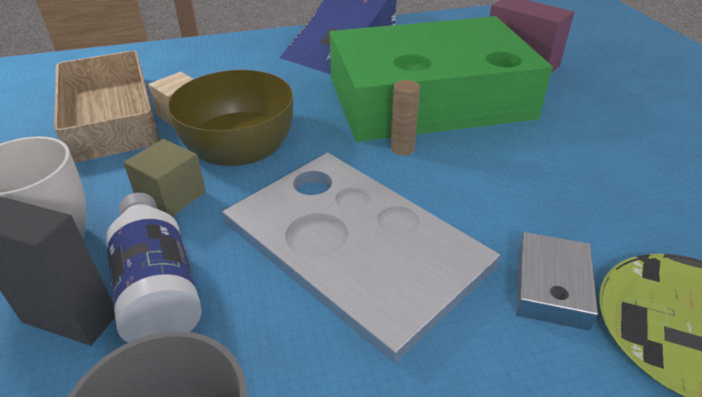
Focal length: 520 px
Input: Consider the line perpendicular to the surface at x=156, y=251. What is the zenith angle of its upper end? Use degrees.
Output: 20 degrees
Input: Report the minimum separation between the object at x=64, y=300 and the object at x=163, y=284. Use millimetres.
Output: 4 mm
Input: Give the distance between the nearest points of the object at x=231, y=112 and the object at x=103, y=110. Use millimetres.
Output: 22 mm
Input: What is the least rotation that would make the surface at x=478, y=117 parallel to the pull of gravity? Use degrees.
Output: 0 degrees
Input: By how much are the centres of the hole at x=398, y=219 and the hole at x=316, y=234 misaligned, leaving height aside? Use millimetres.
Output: 72 mm
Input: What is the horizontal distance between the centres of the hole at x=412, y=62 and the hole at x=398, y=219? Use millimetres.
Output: 201 mm
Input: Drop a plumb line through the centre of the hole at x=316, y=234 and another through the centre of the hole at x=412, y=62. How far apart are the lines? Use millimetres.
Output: 237 mm
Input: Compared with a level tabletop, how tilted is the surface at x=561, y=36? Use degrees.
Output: 90 degrees
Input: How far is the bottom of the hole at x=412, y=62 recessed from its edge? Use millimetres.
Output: 10 mm
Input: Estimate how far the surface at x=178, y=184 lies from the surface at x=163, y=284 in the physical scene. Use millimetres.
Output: 146 mm
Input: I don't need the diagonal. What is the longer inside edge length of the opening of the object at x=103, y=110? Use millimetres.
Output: 162 mm
